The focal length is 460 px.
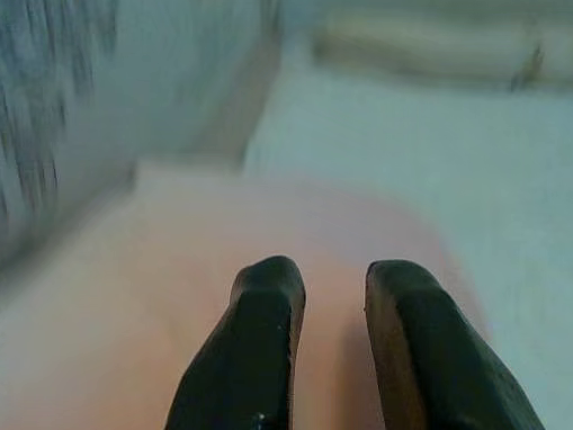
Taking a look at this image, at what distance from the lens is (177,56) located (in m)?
0.475

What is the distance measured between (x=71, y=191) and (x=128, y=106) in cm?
10.7

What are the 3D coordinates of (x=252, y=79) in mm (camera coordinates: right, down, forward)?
(-62, -252, 868)

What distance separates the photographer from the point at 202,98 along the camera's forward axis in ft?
1.869

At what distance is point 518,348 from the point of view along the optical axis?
1.240ft

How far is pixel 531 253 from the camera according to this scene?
498mm

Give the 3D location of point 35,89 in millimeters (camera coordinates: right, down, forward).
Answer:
(-132, -66, 247)

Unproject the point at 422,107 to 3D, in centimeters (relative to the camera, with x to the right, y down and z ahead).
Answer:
(26.4, -20.7, 88.6)

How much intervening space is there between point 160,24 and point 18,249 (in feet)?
0.903

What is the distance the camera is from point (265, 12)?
1.053 m

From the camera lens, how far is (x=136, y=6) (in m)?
0.375

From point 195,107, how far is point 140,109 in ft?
0.550

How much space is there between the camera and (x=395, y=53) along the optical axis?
3.295 feet

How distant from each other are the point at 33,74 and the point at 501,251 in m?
0.461

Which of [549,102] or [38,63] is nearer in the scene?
[38,63]

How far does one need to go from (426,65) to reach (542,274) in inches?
26.07

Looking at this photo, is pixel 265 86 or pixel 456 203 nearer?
pixel 456 203

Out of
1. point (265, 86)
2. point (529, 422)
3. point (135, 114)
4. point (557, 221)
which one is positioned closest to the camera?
point (529, 422)

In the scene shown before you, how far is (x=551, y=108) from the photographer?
0.933 m

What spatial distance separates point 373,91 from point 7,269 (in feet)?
2.733

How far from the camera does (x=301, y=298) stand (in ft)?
0.282

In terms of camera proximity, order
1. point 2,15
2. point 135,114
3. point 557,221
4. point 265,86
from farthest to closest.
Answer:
point 265,86 → point 557,221 → point 135,114 → point 2,15

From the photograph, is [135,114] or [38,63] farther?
[135,114]
